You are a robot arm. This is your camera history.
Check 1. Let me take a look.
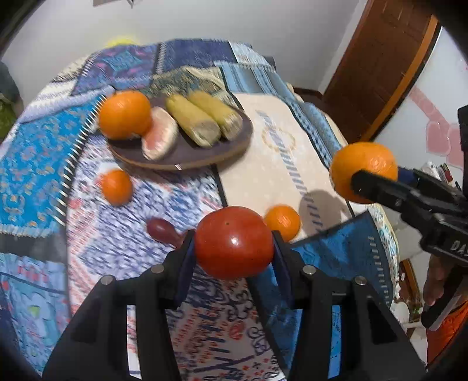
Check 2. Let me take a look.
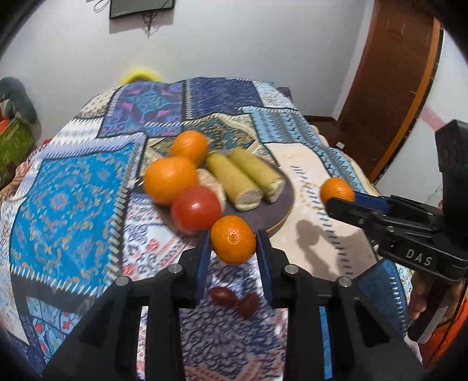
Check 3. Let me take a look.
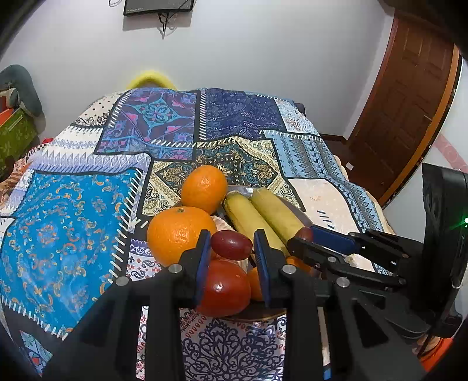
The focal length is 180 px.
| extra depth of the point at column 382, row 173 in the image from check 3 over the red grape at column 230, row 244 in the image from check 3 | 1257mm |
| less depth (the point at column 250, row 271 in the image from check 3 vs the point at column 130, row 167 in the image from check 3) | The point at column 250, row 271 in the image from check 3 |
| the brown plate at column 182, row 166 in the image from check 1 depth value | 159mm |
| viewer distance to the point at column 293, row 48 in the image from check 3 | 964mm |
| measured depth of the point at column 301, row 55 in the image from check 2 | 1152mm |
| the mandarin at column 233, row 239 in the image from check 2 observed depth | 104mm |
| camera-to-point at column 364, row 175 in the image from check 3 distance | 1542mm |
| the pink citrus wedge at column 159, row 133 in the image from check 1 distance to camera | 180mm |
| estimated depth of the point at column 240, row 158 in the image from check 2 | 265mm |
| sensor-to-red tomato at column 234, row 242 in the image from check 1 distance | 93mm |
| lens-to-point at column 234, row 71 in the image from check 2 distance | 1125mm |
